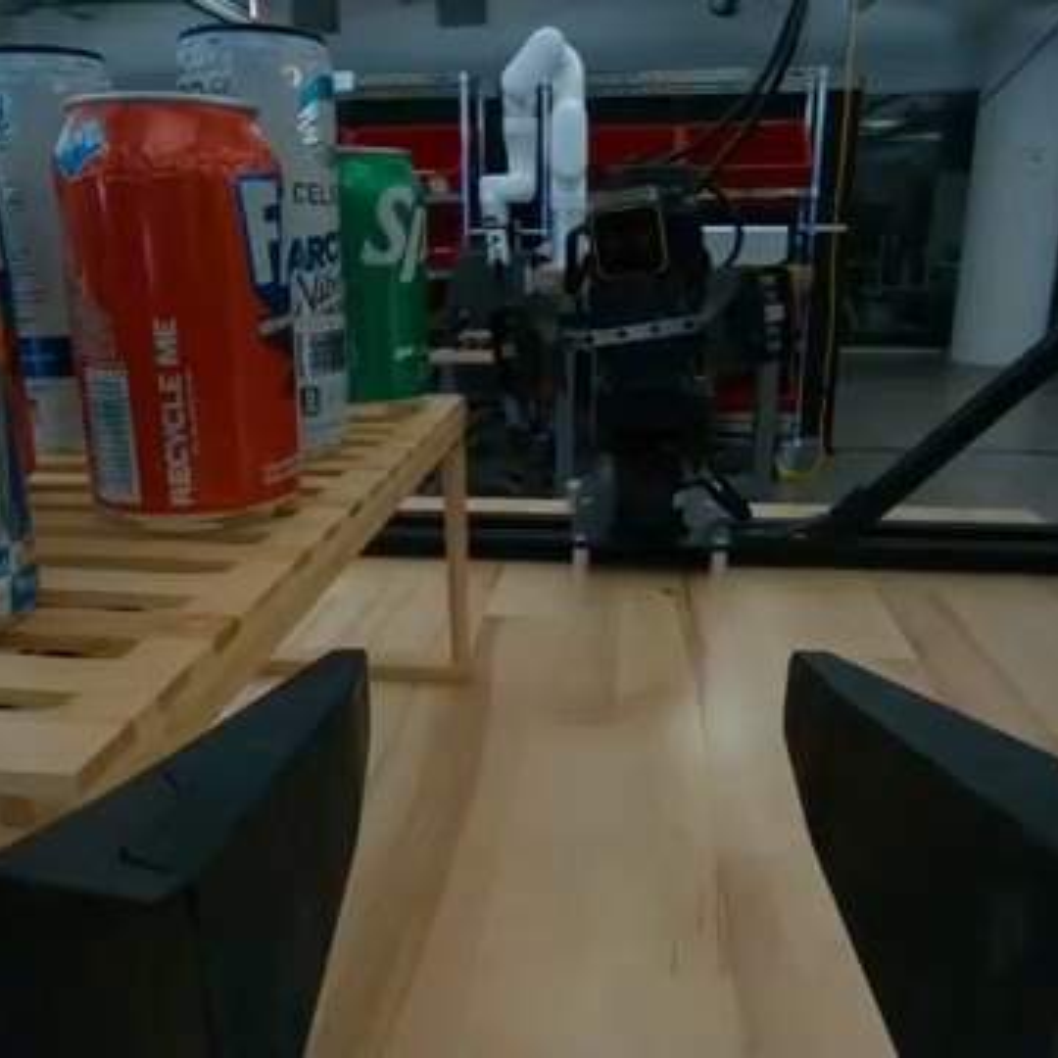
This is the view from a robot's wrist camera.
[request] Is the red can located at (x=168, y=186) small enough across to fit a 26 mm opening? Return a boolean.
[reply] false
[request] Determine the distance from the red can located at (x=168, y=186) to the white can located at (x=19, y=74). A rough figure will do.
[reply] They're about 155 mm apart.
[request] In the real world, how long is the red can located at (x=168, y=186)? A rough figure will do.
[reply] It's about 118 mm long.
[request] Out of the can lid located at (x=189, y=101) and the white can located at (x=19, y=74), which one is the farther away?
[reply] The more distant is the white can.
